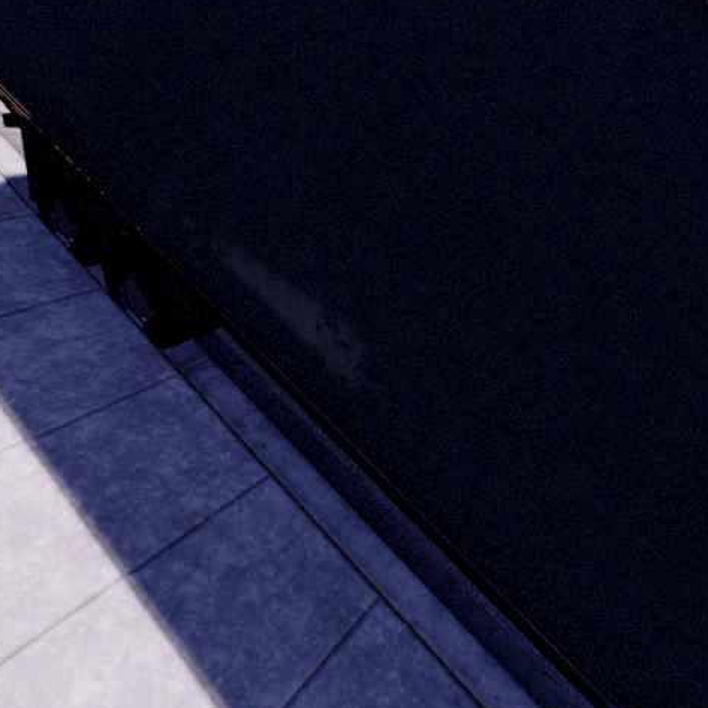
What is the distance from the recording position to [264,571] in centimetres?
336

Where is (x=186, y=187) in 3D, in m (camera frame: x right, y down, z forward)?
(-1.10, -1.09, 3.20)

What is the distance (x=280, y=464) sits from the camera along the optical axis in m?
3.96

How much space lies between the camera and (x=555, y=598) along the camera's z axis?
2468 millimetres

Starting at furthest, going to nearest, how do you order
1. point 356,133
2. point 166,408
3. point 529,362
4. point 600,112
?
point 166,408 > point 356,133 > point 529,362 > point 600,112

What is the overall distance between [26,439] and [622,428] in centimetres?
376

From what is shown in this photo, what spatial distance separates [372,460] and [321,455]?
152 cm

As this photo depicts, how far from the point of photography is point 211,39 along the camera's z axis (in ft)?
8.44

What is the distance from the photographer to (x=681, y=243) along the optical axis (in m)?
1.58

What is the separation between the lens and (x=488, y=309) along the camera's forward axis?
2.11 meters

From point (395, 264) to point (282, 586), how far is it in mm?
2399

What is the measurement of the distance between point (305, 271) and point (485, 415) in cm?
127

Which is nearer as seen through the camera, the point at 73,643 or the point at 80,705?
the point at 80,705

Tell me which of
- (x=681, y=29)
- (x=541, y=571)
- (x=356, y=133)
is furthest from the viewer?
(x=541, y=571)

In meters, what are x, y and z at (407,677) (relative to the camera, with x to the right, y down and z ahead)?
(0.36, 2.20, 3.21)

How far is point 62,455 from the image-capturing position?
3.45 metres

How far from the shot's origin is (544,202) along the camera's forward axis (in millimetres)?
1803

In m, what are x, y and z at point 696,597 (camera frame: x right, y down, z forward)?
(1.42, 1.01, 1.97)

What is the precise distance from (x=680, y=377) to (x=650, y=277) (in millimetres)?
377

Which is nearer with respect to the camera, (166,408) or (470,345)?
(470,345)

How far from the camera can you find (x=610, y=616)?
228 cm

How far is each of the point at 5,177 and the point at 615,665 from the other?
22.2ft

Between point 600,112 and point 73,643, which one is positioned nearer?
point 600,112
